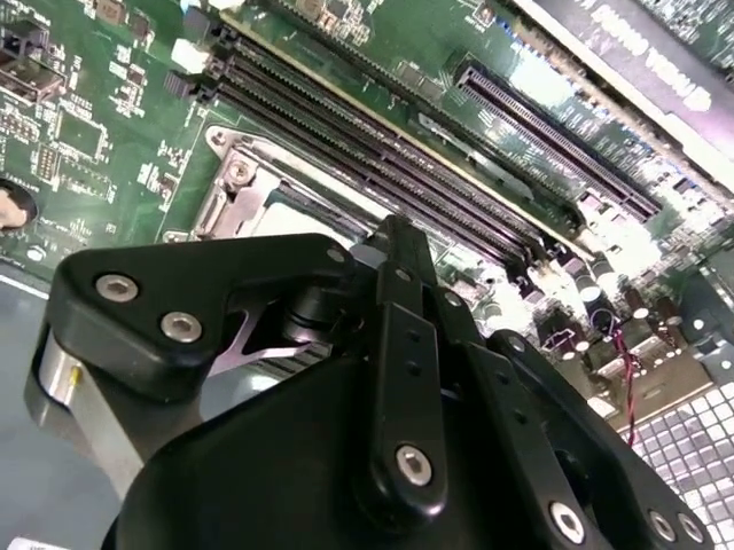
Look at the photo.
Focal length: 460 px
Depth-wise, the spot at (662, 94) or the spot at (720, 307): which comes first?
spot at (662, 94)

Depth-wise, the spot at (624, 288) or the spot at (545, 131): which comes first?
spot at (545, 131)

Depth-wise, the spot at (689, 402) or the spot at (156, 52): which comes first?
spot at (156, 52)

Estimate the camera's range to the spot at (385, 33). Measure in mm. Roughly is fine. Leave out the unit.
142

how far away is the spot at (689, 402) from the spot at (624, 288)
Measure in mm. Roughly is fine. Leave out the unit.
53

